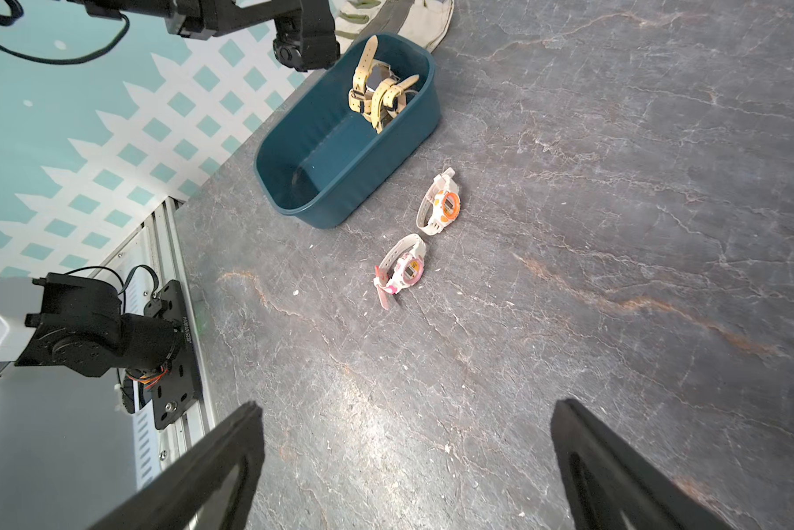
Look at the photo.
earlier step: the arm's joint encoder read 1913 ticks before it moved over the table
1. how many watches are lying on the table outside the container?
there are two watches on the table.
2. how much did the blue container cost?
can't tell from the photo
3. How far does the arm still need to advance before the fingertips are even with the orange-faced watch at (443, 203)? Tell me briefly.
Around 23.0 cm forward.
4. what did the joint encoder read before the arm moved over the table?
1913 ticks
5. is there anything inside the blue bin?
yes, there is
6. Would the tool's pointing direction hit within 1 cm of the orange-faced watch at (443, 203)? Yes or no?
no
